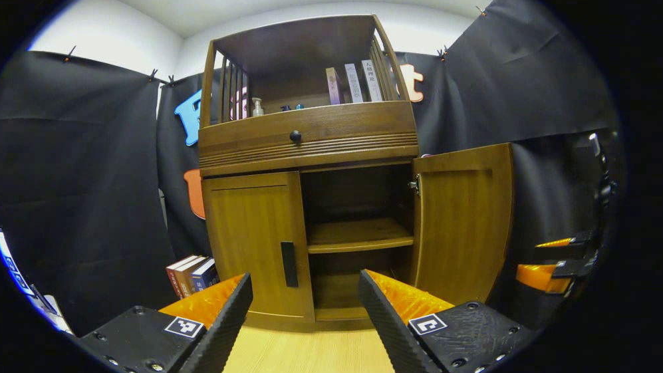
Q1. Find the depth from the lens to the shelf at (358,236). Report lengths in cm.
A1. 57.6

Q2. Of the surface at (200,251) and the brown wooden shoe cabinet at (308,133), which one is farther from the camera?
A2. surface at (200,251)

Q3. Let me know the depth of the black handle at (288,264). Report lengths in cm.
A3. 48.1

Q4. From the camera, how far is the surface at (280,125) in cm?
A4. 47.1

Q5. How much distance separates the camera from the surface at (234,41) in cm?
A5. 51.8

